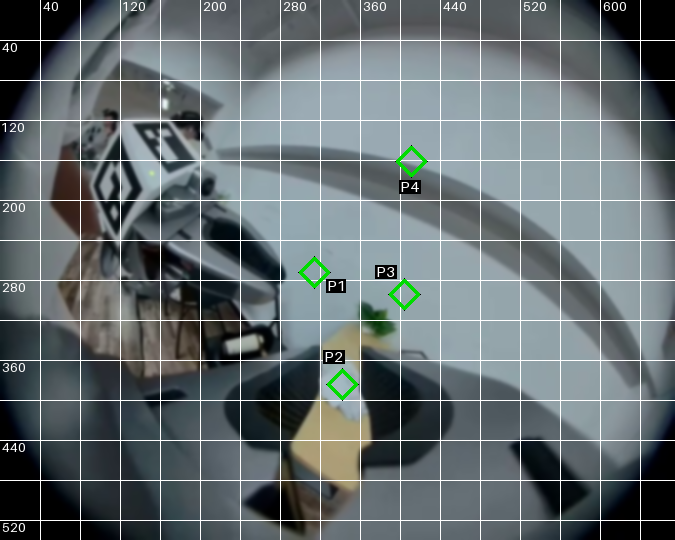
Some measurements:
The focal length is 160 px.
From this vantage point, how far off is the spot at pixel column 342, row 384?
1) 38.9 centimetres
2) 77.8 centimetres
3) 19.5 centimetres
1

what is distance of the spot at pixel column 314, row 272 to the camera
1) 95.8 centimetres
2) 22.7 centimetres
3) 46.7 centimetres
1

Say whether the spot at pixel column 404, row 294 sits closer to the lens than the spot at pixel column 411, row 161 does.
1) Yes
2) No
2

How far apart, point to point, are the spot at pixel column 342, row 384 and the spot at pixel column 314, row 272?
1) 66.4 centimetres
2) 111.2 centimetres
1

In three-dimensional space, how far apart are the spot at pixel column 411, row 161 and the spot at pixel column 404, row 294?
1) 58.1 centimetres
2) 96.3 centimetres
1

